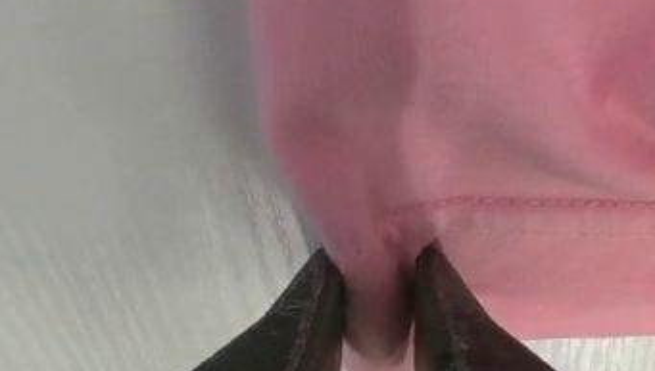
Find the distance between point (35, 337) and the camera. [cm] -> Approximately 16.2 centimetres.
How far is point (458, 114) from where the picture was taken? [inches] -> Its depth is about 5.1 inches.
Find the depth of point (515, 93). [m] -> About 0.125 metres.
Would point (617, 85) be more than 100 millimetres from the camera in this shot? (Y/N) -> Y.
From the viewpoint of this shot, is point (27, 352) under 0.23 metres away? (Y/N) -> Y.
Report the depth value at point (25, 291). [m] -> The camera is 0.154 metres from point (25, 291).
